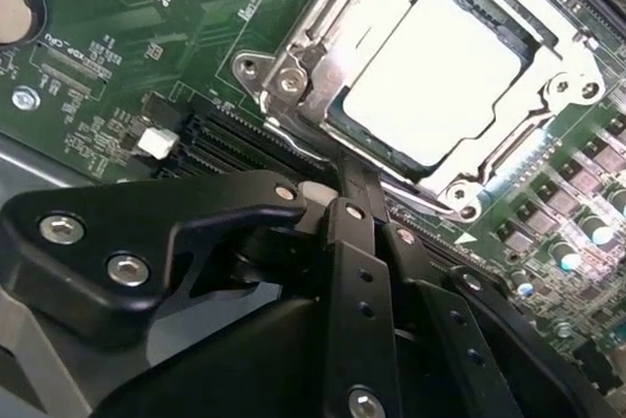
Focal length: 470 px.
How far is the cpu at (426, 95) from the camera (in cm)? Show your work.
Physical size ≈ 4.4 cm
Edge pixels: (389, 146), (481, 23)
Size in pixels = √((481 − 389)² + (146 − 23)²) = 154 px
Distance from the camera = focal length × physical size ÷ size in pixels = 470 × 4.4 ÷ 154 = 13.4 cm
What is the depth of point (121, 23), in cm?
13.6
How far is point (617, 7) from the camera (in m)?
0.137
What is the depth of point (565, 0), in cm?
13.7
